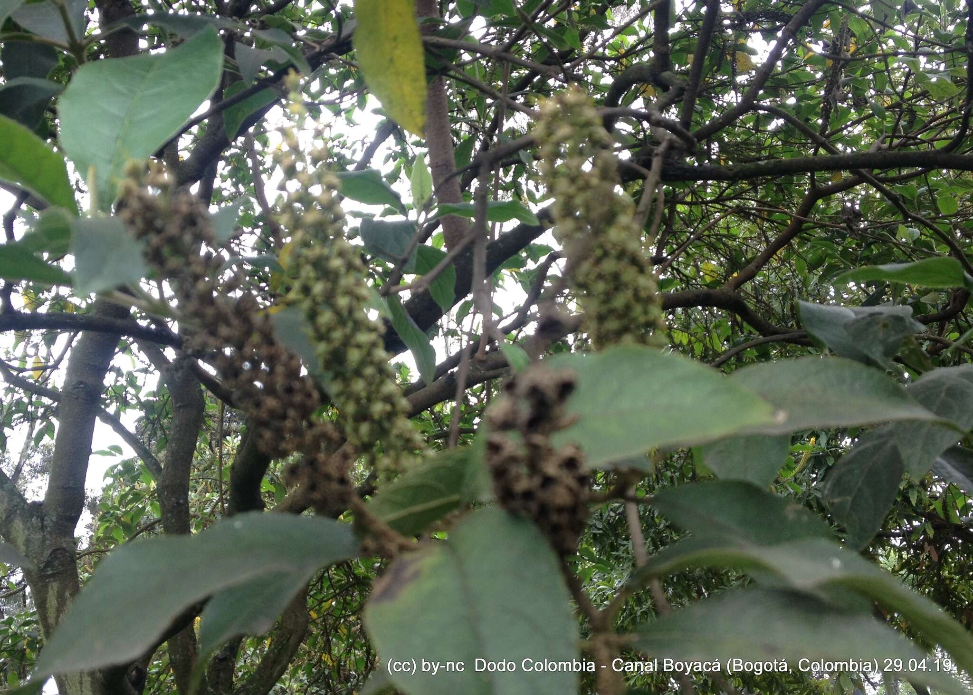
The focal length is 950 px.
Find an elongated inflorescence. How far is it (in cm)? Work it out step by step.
Pixel: (345, 316)
Edges: (289, 132), (388, 471)
Span in the image = sqrt((388 - 289)**2 + (471 - 132)**2) = 353 px
Physical span ~ 11.4 cm
Depth = focal length * physical span / span in the image = 950 * 11.4 / 353 = 30.7 cm
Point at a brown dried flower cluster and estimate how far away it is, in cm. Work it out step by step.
Pixel: (235, 334)
Edges: (133, 168), (343, 506)
Span in the image = sqrt((343 - 133)**2 + (506 - 168)**2) = 398 px
Physical span ~ 12.5 cm
Depth = focal length * physical span / span in the image = 950 * 12.5 / 398 = 29.8 cm
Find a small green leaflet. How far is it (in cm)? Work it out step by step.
Pixel: (134, 105)
Edges: (68, 156), (220, 41)
Span in the image = sqrt((220 - 68)**2 + (156 - 41)**2) = 191 px
Physical span ~ 7.0 cm
Depth = focal length * physical span / span in the image = 950 * 7.0 / 191 = 34.8 cm
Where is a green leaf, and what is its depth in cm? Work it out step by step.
Pixel: (778, 634)
Edges: (638, 631), (962, 689)
Span in the image = sqrt((962 - 638)**2 + (689 - 631)**2) = 329 px
Physical span ~ 8.9 cm
Depth = focal length * physical span / span in the image = 950 * 8.9 / 329 = 25.7 cm
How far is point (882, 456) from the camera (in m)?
0.393
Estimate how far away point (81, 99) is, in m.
0.346
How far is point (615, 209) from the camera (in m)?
0.305
